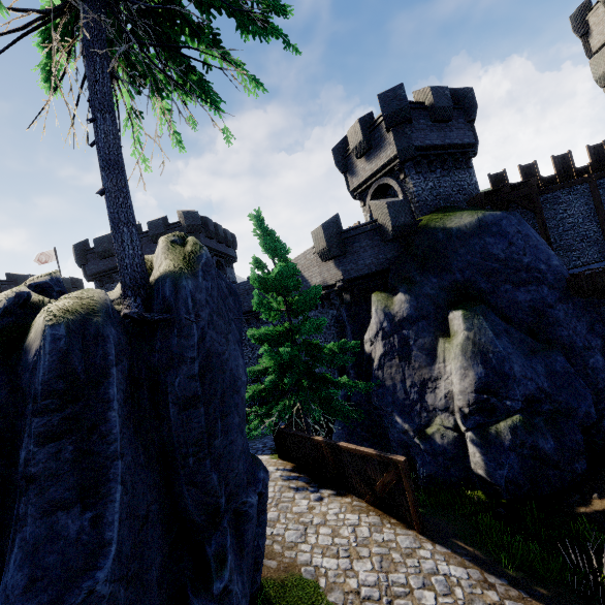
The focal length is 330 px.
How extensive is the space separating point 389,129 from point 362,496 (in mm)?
17198

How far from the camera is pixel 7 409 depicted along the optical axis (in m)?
2.33

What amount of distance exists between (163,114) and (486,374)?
41.1 feet

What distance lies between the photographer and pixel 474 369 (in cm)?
1229

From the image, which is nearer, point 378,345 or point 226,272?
point 378,345

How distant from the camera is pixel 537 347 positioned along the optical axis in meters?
12.6

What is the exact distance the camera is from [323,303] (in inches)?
839

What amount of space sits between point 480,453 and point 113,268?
28823 millimetres

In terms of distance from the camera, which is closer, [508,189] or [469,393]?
[469,393]

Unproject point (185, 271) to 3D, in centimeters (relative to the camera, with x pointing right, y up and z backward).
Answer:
(-117, 32, -325)

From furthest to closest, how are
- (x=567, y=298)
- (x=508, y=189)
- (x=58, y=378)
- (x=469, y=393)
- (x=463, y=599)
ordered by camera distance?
(x=508, y=189) > (x=567, y=298) > (x=469, y=393) > (x=463, y=599) > (x=58, y=378)

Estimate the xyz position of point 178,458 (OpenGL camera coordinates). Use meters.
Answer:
(-1.12, -1.40, -2.93)

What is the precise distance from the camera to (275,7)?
5.25 m

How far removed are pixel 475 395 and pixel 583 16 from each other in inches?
1217

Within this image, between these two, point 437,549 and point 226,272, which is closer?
point 437,549

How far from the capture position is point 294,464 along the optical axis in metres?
12.6

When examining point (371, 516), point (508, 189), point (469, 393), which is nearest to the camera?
point (371, 516)

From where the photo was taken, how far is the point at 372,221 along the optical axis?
17018 mm

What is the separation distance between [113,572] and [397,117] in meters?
20.0

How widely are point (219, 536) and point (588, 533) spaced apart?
1073 centimetres

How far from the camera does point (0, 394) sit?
2341 mm

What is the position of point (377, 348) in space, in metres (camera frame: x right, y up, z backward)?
(3.39, -2.09, -15.19)

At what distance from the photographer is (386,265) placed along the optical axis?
17033 millimetres
